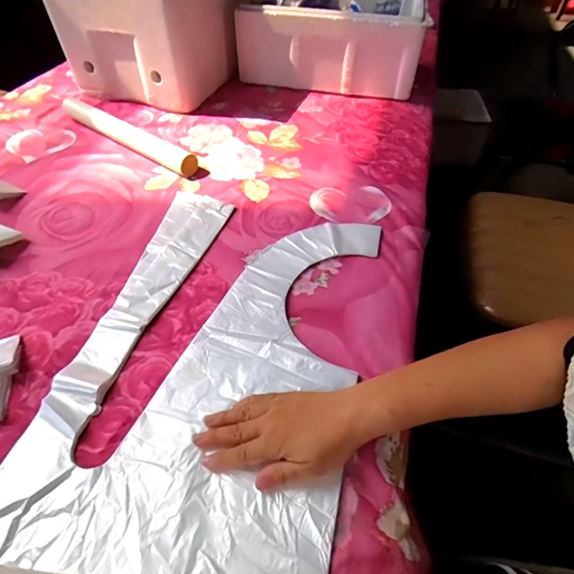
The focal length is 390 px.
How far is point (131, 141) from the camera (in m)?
0.715
